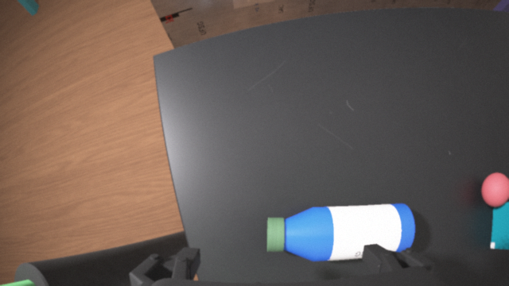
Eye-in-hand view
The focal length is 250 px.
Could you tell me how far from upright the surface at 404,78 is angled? about 90°
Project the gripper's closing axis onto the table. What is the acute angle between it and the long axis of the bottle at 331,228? about 1°
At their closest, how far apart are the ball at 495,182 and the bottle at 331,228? about 140mm
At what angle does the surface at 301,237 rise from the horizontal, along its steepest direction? about 24°
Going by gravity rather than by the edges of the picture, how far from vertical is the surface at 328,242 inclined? about 78°
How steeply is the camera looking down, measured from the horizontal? about 75°
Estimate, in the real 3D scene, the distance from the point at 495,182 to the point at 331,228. about 227mm
